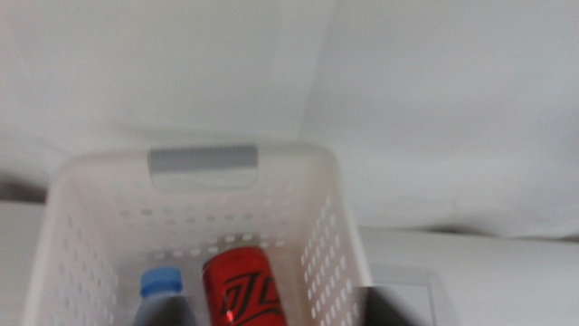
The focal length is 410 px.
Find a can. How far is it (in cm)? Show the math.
Position in the image: (242, 290)
Edges: (207, 298), (275, 283)
Size in pixels = √((275 − 207)² + (298 − 283)²) = 70 px
Actual size ≈ 5.4 cm
Depth = focal length × actual size ÷ size in pixels = 410 × 5.4 ÷ 70 = 31.6 cm
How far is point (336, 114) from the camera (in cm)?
25.3
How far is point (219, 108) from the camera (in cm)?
24.8
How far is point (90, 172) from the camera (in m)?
0.262
